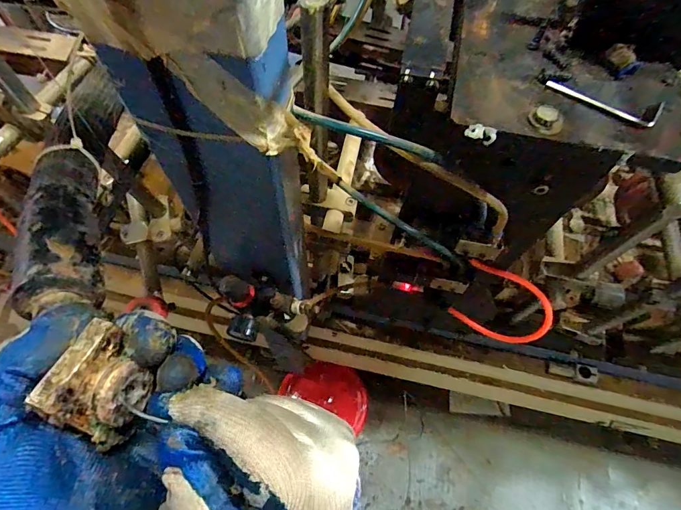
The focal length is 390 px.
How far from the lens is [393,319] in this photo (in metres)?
0.838

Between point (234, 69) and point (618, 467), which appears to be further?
point (618, 467)

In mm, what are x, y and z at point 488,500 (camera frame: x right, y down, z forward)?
(468, 780, 1230)

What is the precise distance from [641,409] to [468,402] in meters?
0.488

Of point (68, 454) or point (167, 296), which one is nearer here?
point (68, 454)

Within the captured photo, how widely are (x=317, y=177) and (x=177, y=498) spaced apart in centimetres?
39.7

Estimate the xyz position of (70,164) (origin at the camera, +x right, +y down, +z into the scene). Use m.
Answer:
(-0.203, -0.068, 0.285)

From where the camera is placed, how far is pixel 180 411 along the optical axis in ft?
0.560

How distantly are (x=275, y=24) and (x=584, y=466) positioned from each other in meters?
1.529

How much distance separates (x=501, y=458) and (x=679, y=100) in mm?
1289

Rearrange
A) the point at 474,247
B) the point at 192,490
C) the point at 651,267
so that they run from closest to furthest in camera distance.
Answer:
the point at 192,490 → the point at 474,247 → the point at 651,267

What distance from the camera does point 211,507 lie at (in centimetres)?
16.1

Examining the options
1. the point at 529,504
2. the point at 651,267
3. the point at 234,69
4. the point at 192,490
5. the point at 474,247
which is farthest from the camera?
the point at 529,504

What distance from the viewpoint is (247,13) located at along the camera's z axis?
20.8cm

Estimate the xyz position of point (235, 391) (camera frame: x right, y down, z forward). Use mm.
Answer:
(-52, 67, 188)

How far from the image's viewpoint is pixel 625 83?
0.936ft

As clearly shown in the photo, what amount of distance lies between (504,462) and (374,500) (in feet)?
1.446

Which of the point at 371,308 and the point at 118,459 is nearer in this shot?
the point at 118,459

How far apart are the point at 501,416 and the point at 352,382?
0.502 m

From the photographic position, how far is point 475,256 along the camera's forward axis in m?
0.473

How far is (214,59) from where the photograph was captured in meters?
0.236

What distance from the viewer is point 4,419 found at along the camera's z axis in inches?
6.51

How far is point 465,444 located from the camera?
1287 mm
